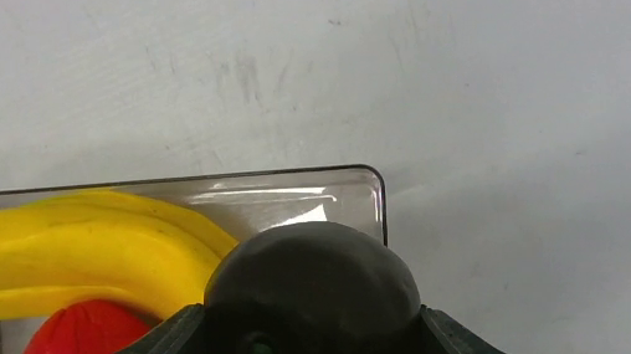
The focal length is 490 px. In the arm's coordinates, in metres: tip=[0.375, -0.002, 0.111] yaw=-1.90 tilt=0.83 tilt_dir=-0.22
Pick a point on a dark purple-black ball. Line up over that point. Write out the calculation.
Dark purple-black ball: at (312, 331)
Where the gripper would land: (305, 312)
Error right in the image ~ 0.006 m
Error up in the image ~ 0.001 m
Image right, in the arm's axes = (cos(yaw), sin(yaw)) = (cos(-1.90), sin(-1.90)) = (-0.323, -0.946)
Image up, in the arm's axes = (-sin(yaw), cos(yaw)) = (0.946, -0.323)
Move = error right * image right + error up * image up = 0.006 * (-0.323, -0.946) + 0.001 * (0.946, -0.323) = (-0.001, -0.006) m
Goal = tip + move = (0.375, -0.002) + (-0.001, -0.006) = (0.374, -0.008) m
Length of the move = sqrt((-0.001)**2 + (-0.006)**2) = 0.006 m
Already lined up (within 0.02 m)? 0.006 < 0.02, so yes
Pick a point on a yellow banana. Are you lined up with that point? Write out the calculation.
Yellow banana: at (59, 258)
Where the gripper would land: (305, 312)
Error right in the image ~ -0.108 m
Error up in the image ~ 0.013 m
Image right, in the arm's axes = (cos(yaw), sin(yaw)) = (cos(-1.90), sin(-1.90)) = (-0.323, -0.946)
Image up, in the arm's axes = (-sin(yaw), cos(yaw)) = (0.946, -0.323)
Move = error right * image right + error up * image up = -0.108 * (-0.323, -0.946) + 0.013 * (0.946, -0.323) = (0.047, 0.098) m
Goal = tip + move = (0.375, -0.002) + (0.047, 0.098) = (0.422, 0.096) m
Length of the move = sqrt(0.047**2 + 0.098**2) = 0.109 m
Lined up (within 0.02 m)? 0.109 >= 0.02, so no
